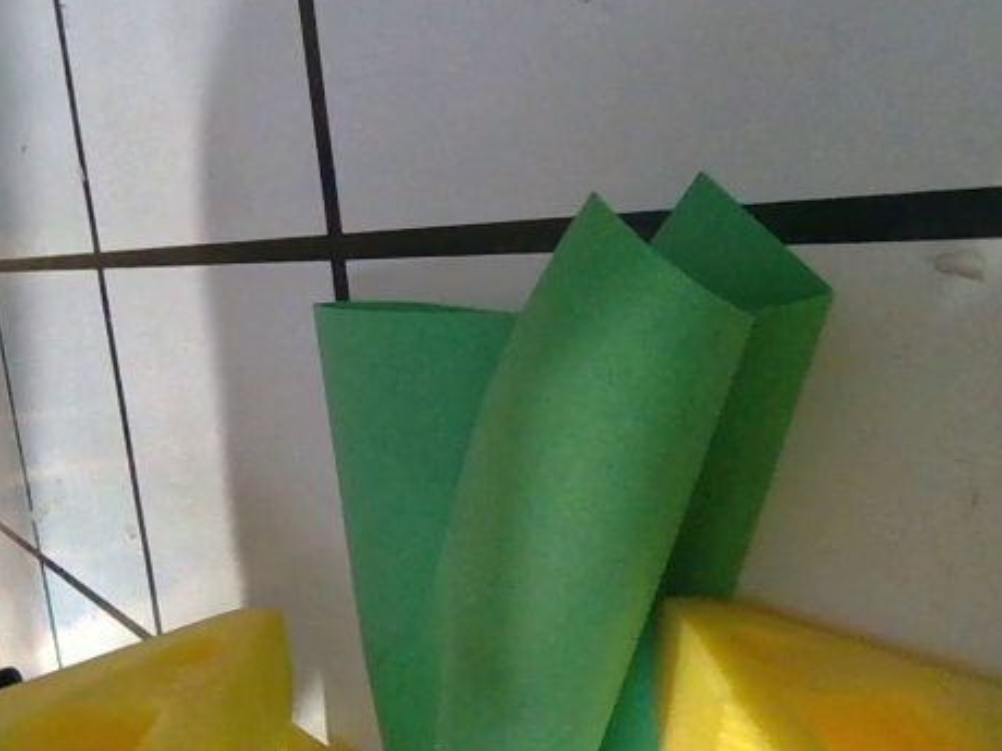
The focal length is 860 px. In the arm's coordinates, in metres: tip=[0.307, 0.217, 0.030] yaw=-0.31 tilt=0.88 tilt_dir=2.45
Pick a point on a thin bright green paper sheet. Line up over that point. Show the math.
Thin bright green paper sheet: at (615, 403)
Going straight down, the gripper lands at: (479, 642)
Error right in the picture ≈ 0.019 m
Error up in the picture ≈ 0.030 m
Picture right, in the arm's axes = (cos(yaw), sin(yaw)) = (cos(-0.31), sin(-0.31)) = (0.952, -0.305)
Picture up, in the arm's axes = (-sin(yaw), cos(yaw)) = (0.305, 0.952)
Move = error right × picture right + error up × picture up = 0.019 × (0.952, -0.305) + 0.030 × (0.305, 0.952) = (0.027, 0.023) m
Target = tip + move = (0.307, 0.217) + (0.027, 0.023) = (0.334, 0.240) m
Length of the move = √(0.027² + 0.023²) = 0.035 m
Lined up to begin with (within 0.02 m)? 0.035 ≥ 0.02, so no
